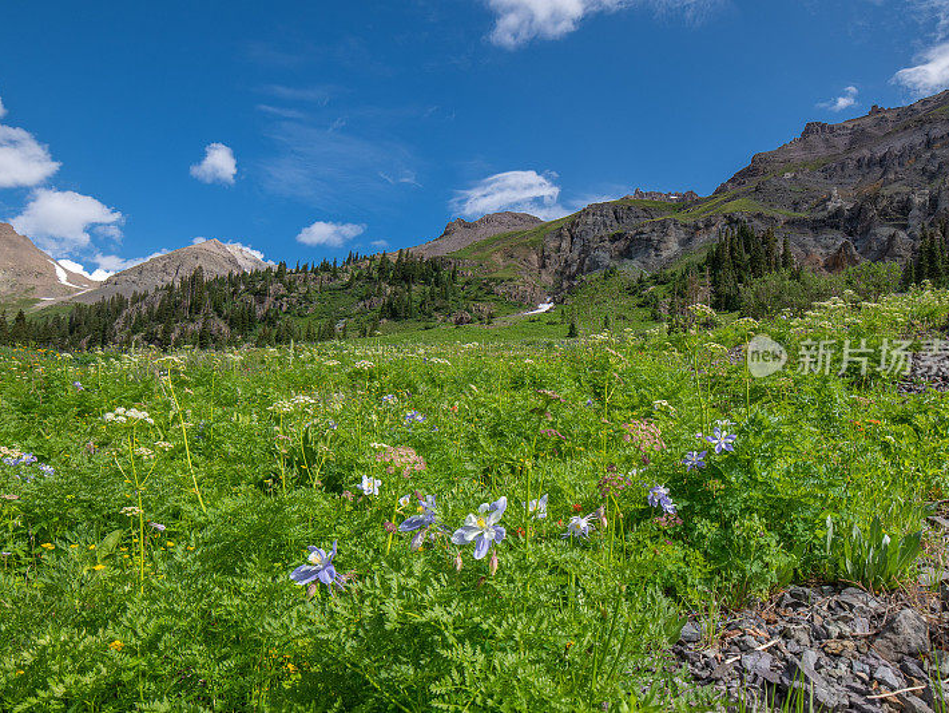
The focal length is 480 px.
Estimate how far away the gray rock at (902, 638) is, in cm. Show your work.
Edges: (874, 642), (929, 642)
Real size ≈ 30.7 cm
Size in the image = 929 - 874 = 55 px
Distance from the camera = focal length · real size / size in the image = 480 · 30.7 / 55 = 267.9 cm
